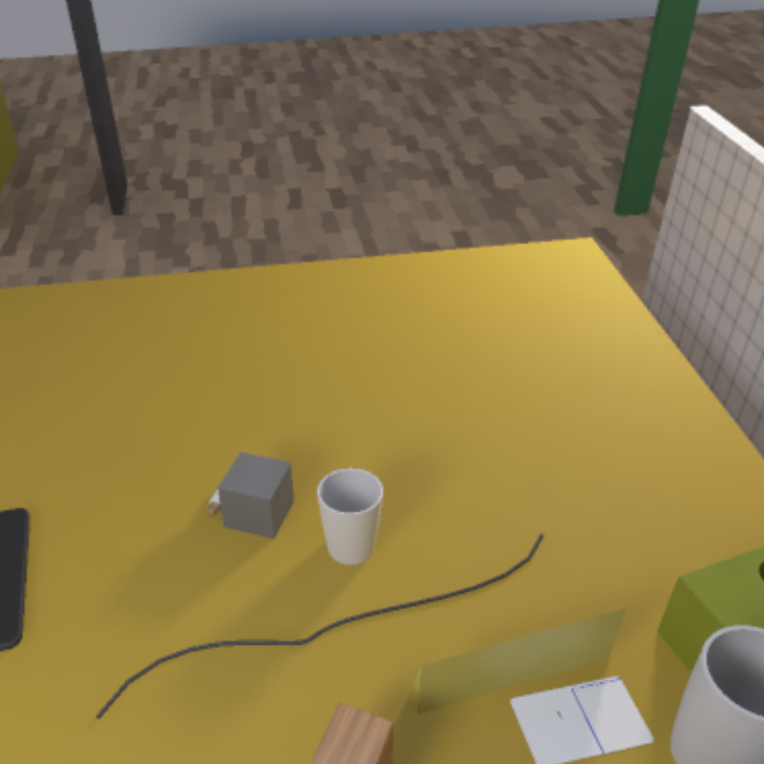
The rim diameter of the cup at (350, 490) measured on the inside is 5.0 cm.
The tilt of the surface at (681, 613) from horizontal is 90 deg.
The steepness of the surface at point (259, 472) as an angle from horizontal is 0 deg.
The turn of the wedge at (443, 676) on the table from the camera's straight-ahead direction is 70 deg.
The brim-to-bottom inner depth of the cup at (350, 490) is 6.5 cm.
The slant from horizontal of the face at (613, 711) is 0 deg.
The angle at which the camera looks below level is 37 deg.
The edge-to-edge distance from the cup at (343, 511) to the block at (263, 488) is 4.2 cm.
